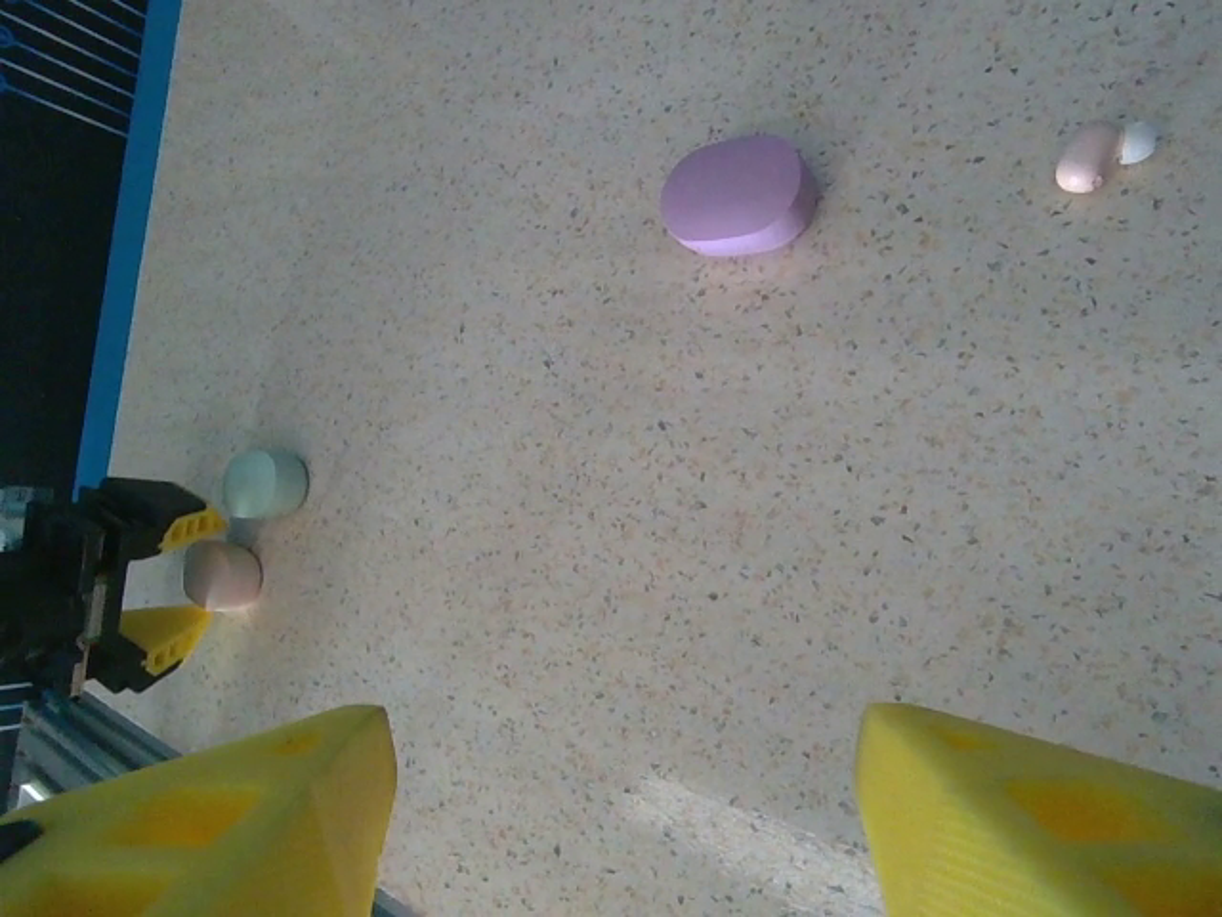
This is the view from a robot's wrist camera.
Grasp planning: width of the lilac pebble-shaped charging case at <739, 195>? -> approx. 59mm
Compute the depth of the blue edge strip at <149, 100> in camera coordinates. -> approx. 674mm
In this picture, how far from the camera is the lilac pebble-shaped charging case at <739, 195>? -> approx. 280mm
